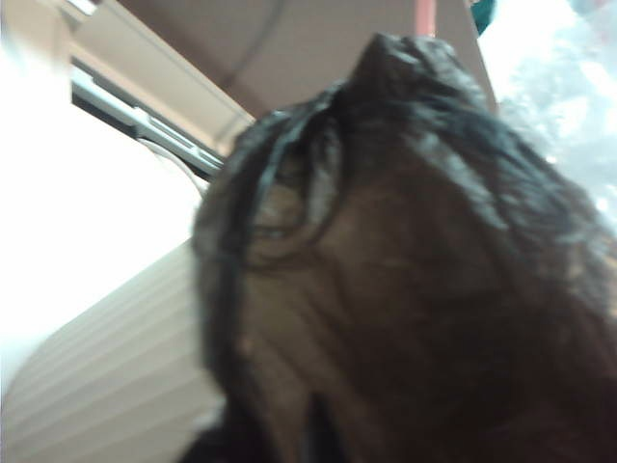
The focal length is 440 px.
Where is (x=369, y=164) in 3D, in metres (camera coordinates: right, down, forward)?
(0.013, -0.017, 0.106)

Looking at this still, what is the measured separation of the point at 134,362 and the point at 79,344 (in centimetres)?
5.4

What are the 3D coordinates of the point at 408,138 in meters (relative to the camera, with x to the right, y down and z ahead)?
(0.022, -0.023, 0.105)

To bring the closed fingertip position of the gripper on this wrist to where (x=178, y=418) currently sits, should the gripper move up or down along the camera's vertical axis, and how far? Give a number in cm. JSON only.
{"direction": "down", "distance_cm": 2.3}

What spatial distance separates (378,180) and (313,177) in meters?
0.016

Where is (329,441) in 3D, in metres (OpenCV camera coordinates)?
(0.002, 0.037, 0.079)

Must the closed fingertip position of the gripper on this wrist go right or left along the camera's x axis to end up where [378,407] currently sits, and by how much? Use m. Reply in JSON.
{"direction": "right", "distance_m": 0.022}

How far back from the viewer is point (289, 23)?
491 millimetres

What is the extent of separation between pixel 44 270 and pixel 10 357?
0.061m

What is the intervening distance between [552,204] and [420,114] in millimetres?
38

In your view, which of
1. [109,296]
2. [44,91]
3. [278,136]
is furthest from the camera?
[44,91]

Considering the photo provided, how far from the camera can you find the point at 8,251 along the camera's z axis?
0.873 feet

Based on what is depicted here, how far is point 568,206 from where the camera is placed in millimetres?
96

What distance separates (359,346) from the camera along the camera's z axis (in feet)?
0.295

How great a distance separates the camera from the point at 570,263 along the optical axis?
0.293ft

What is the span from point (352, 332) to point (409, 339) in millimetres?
12

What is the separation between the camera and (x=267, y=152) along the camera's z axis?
0.353 feet

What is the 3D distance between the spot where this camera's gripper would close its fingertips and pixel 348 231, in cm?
4.2

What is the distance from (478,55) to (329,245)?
0.607m

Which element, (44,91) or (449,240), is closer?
(449,240)

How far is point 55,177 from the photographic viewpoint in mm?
324

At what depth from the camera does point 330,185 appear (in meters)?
0.104

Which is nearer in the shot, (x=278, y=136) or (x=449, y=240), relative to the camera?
(x=449, y=240)

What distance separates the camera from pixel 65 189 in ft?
1.071

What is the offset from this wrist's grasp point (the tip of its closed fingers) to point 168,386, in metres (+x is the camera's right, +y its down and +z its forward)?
(-0.042, 0.016, 0.058)

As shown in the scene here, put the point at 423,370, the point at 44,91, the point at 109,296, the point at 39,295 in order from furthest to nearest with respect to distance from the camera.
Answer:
the point at 44,91, the point at 39,295, the point at 109,296, the point at 423,370

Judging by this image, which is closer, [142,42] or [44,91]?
[44,91]
